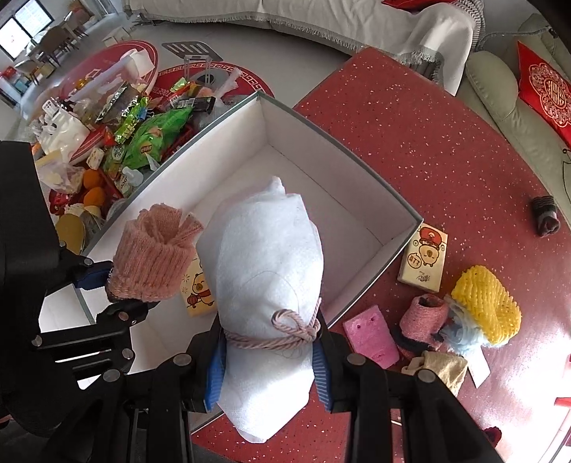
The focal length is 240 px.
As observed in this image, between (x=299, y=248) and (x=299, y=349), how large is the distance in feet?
0.136

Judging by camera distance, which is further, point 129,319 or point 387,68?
point 387,68

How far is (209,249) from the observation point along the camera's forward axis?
0.094 metres

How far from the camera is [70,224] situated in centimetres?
32.3

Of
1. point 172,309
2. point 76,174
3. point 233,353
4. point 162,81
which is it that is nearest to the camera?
point 233,353

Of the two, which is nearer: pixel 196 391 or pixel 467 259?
pixel 196 391

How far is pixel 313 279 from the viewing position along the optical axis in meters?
0.093

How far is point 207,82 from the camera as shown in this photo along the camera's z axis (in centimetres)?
59.2

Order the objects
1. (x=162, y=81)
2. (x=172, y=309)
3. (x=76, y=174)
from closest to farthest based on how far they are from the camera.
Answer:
(x=172, y=309)
(x=76, y=174)
(x=162, y=81)

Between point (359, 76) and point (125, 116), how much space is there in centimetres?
52.2

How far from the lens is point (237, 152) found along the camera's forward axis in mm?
279

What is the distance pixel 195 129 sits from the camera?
1.680 ft

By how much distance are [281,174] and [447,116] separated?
0.326m

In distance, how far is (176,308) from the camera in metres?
0.258

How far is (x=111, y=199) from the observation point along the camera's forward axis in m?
0.495

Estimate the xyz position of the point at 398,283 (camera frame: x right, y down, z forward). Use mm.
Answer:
(133, 58, 257)

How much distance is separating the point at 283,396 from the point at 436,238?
24.8 centimetres

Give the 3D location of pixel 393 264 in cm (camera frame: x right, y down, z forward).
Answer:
(12.8, 3.7, 26.4)

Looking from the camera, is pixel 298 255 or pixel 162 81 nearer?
pixel 298 255

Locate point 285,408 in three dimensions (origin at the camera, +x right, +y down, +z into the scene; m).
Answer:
(0.001, 0.084, 0.093)

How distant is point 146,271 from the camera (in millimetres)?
127

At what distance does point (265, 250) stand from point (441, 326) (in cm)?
22.0

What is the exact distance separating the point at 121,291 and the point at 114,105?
55.5 centimetres
